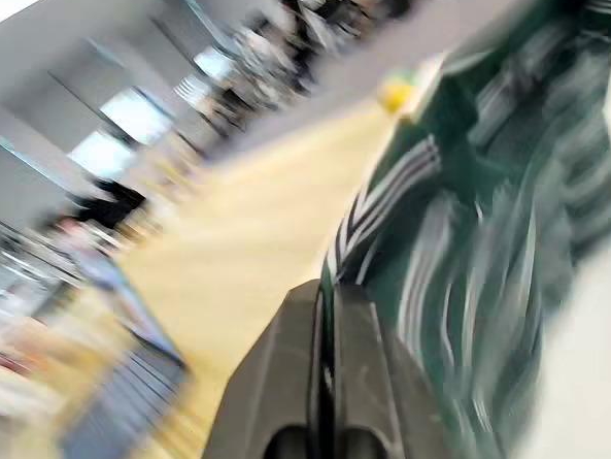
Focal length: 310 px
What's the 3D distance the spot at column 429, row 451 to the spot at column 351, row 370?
1.8 cm

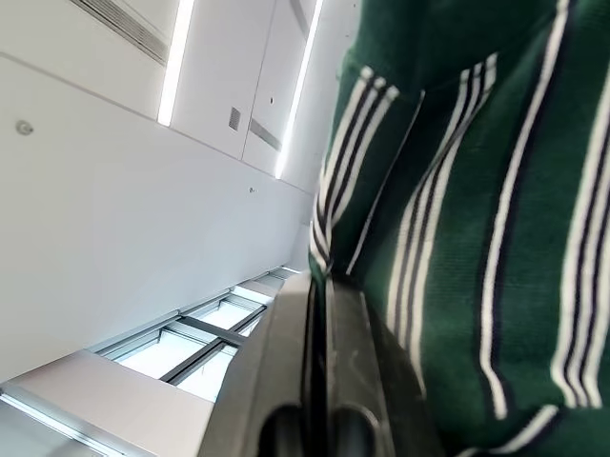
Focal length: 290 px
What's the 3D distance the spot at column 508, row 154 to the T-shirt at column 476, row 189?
1.1 cm

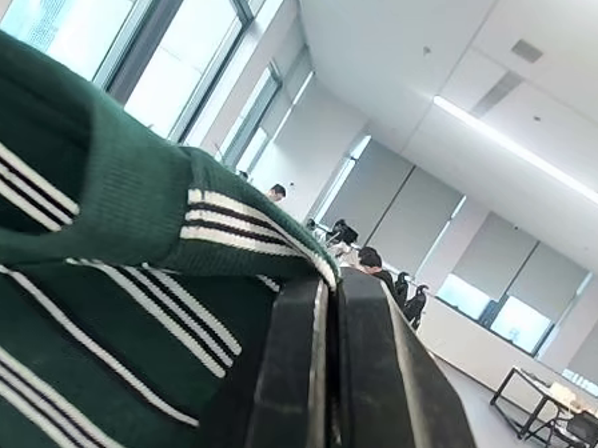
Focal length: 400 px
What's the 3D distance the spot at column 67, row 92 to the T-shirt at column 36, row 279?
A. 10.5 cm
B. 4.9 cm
B. 4.9 cm

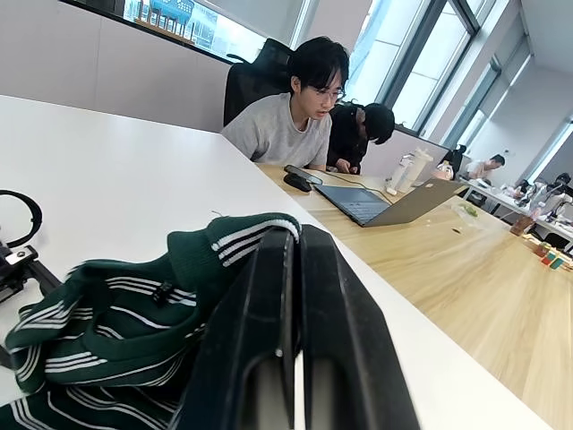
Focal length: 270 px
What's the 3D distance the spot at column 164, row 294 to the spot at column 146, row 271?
1.4 cm

